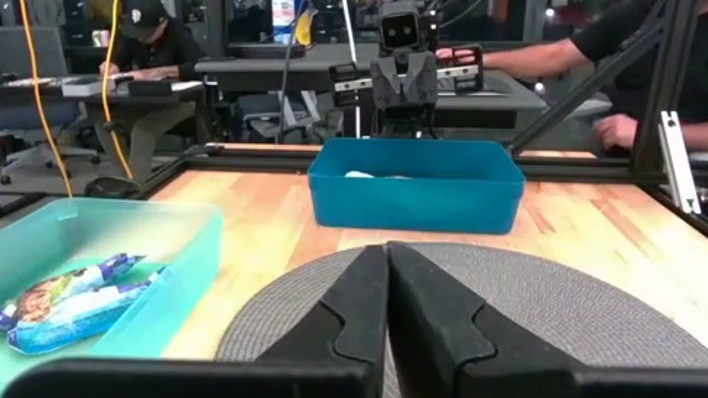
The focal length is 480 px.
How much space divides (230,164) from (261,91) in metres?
0.358

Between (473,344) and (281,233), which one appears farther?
(281,233)

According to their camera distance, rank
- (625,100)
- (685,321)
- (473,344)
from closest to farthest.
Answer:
(473,344)
(685,321)
(625,100)

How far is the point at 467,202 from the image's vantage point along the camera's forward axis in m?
0.557

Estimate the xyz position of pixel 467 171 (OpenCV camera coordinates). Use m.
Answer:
(0.168, -0.041, 0.716)

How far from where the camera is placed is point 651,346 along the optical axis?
14.91 inches

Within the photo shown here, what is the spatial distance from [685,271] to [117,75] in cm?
239.0

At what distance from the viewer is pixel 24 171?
11.980 ft

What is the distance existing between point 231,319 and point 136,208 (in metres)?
0.171

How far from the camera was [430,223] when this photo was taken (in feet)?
1.875

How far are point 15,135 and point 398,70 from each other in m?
4.097

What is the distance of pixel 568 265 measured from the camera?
504 millimetres

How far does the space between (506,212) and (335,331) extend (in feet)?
1.727

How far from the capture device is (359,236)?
56.4cm

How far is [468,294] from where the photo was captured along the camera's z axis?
78 millimetres

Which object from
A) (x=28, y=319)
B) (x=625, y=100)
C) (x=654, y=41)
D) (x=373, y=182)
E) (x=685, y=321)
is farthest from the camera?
(x=625, y=100)

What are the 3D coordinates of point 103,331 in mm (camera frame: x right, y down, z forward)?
(-209, 110, 385)

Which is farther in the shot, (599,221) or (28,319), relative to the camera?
(599,221)

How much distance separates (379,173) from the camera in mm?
727

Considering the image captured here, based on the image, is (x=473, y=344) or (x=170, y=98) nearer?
(x=473, y=344)

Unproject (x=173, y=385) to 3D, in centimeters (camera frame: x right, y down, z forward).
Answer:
(-1.3, 1.4, 3.5)

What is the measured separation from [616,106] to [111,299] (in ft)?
2.653

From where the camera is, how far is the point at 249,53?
1188 millimetres
